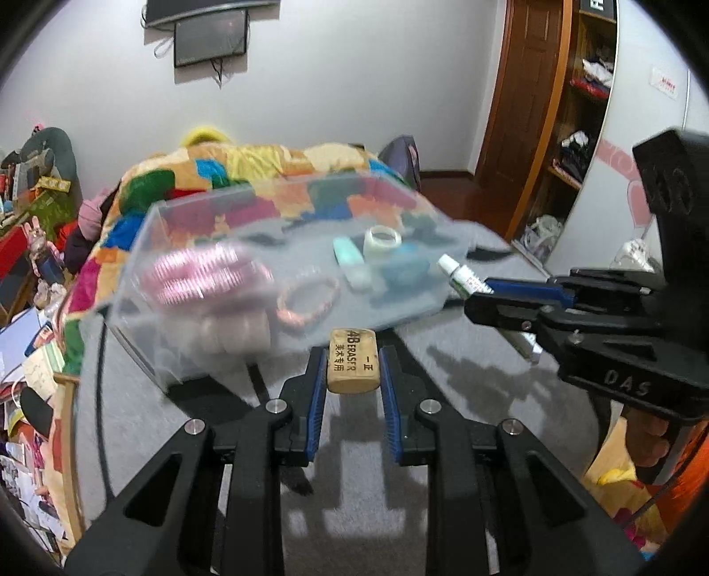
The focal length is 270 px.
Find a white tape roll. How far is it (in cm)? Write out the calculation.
Location: (380, 239)
Edges: (364, 243), (401, 243)
Span in pixels = 401 - 364 = 37 px
Physical span ≈ 3.8 cm
Depth = focal length · physical span / span in pixels = 270 · 3.8 / 37 = 27.7 cm
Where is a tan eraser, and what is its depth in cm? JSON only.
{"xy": [353, 360], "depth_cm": 12.1}
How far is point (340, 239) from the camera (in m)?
0.289
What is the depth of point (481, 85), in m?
1.652
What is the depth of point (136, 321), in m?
0.113
